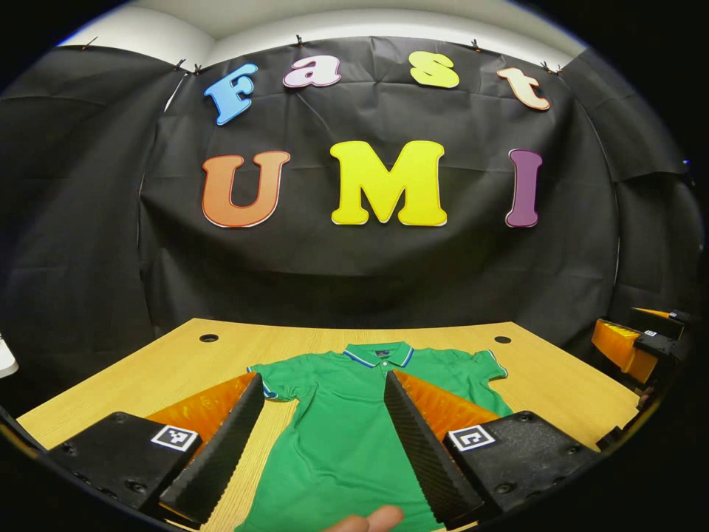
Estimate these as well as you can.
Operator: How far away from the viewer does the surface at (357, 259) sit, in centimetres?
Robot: ~69.5 cm.
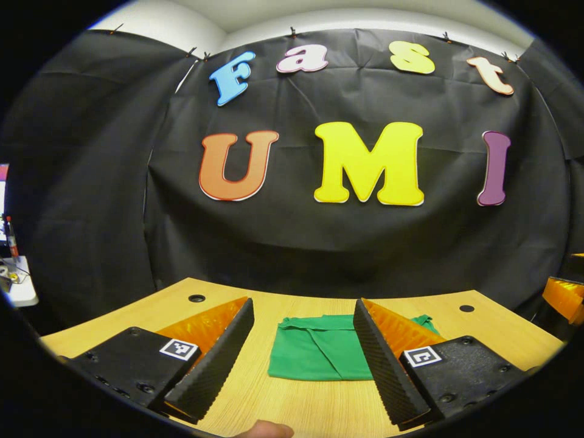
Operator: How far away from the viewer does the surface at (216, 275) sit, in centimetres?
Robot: ~67.6 cm.
